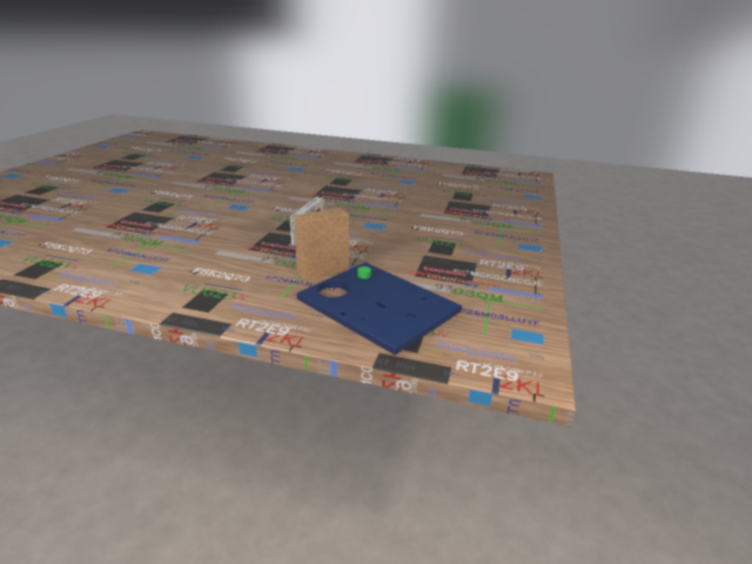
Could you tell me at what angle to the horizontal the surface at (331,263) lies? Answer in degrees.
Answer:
90
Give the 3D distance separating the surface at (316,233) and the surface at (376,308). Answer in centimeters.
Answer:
16.6
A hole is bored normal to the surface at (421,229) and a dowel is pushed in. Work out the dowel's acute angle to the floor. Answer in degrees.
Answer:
90
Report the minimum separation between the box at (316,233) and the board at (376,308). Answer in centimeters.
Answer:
1.2
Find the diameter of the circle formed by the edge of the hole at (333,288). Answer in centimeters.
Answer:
5.0
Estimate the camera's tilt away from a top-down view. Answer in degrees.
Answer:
61
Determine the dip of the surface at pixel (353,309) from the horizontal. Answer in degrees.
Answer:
0
